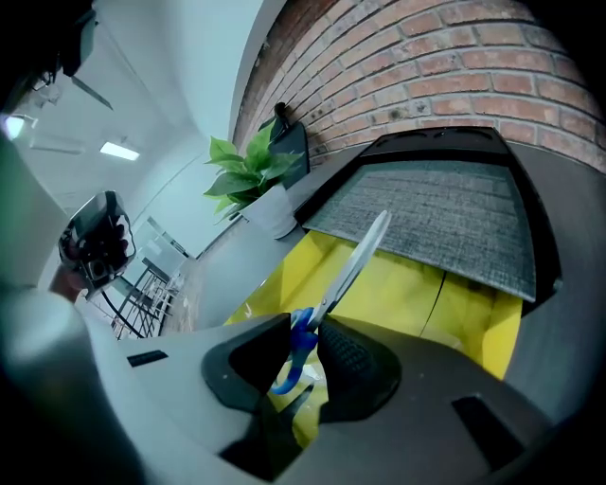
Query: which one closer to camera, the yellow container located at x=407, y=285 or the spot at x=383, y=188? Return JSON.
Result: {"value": "yellow container located at x=407, y=285"}
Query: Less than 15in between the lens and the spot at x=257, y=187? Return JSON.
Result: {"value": true}
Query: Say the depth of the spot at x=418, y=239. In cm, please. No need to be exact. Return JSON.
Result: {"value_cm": 8}
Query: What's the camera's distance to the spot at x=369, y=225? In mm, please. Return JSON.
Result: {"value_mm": 111}
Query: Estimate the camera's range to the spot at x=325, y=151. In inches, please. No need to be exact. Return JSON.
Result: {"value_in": 28}
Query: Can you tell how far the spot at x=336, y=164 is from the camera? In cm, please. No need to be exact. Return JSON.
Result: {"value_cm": 48}
